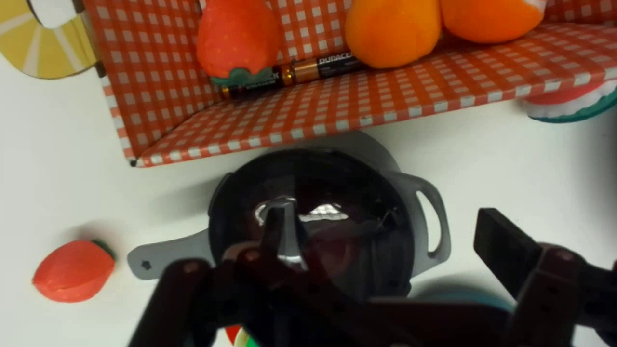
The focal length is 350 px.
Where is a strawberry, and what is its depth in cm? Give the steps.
Location: (238, 38)
Opposite edges: (196, 44), (279, 44)
Apparent span = 279 - 196 = 83 px
True span ≈ 4.8 cm
Depth = focal length * true span / apparent span = 350 * 4.8 / 83 = 20.2 cm
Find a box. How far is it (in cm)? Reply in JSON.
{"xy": [314, 112], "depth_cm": 17.6}
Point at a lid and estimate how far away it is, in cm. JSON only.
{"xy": [347, 193], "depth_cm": 17.0}
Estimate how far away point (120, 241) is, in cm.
30.8
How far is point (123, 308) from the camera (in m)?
0.331
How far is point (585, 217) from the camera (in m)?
0.252
